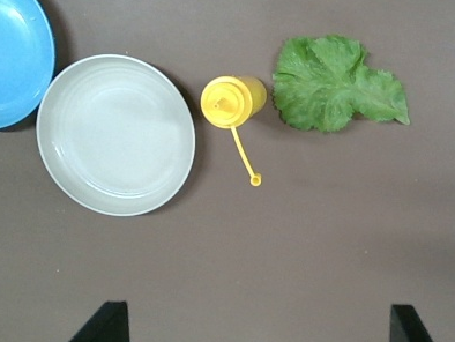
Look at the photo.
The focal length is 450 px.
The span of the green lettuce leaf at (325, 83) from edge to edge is 14.1 cm.
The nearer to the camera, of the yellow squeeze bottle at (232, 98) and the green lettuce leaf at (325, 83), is the yellow squeeze bottle.
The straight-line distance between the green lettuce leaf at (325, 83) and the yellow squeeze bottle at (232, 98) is 16.1 cm.
